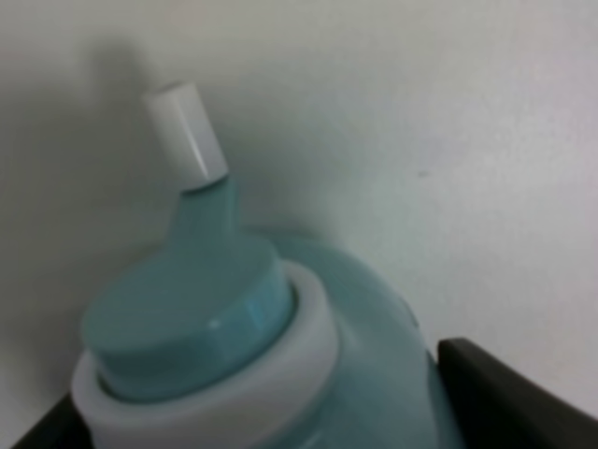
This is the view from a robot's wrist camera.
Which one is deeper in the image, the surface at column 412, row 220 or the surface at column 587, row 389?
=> I think the surface at column 587, row 389.
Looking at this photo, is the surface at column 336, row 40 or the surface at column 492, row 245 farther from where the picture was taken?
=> the surface at column 492, row 245
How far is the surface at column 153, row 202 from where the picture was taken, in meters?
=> The surface at column 153, row 202 sits about 0.125 m away.
